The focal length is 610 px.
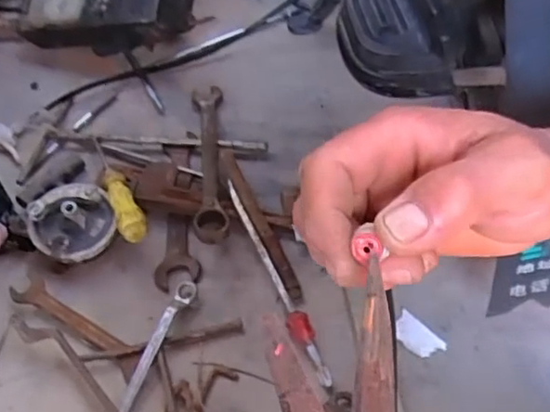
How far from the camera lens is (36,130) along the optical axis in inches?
31.97

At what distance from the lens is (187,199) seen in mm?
732

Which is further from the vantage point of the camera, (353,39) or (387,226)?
(353,39)

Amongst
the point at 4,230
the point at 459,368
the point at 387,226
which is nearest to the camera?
the point at 387,226

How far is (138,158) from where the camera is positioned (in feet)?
2.631

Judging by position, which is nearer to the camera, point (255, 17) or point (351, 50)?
point (351, 50)

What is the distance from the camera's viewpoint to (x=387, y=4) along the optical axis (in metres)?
0.605

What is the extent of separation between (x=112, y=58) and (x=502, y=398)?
71.9 cm

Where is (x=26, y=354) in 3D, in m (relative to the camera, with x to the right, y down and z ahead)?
(-0.269, 0.162, 0.648)

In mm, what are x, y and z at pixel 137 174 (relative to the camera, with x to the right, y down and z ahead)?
(-172, -39, 755)

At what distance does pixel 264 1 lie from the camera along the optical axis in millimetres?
1016

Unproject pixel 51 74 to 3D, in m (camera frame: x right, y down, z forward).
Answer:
(-0.339, -0.199, 0.919)

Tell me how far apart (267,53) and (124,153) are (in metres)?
0.283

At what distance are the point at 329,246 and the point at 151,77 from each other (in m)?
0.728

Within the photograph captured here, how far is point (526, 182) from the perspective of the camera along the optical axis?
0.223 m

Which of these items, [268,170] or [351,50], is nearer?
[351,50]

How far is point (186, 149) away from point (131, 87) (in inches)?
6.35

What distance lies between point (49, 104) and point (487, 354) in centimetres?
65.6

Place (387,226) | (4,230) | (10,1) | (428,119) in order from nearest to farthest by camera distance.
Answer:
(387,226) < (428,119) < (4,230) < (10,1)

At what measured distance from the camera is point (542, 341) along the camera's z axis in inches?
25.00

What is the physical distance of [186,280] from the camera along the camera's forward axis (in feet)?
2.244

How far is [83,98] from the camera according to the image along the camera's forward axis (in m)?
0.887

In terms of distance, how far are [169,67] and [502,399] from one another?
2.056ft
